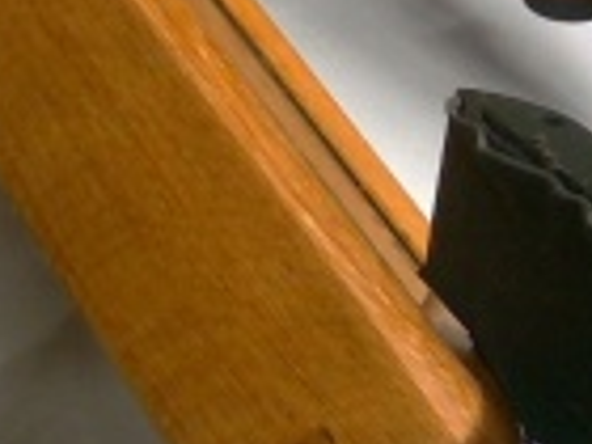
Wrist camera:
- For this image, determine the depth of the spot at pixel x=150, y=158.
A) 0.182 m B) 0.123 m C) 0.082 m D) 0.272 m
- C
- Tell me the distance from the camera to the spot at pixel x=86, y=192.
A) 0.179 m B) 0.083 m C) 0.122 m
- B
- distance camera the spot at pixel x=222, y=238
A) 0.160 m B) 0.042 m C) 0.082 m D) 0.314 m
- C
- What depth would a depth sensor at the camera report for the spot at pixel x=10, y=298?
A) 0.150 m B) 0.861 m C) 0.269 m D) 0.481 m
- A
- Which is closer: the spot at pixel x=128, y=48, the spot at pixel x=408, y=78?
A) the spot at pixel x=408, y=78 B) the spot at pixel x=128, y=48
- B
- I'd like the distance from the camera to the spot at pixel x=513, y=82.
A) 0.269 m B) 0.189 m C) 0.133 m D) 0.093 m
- A
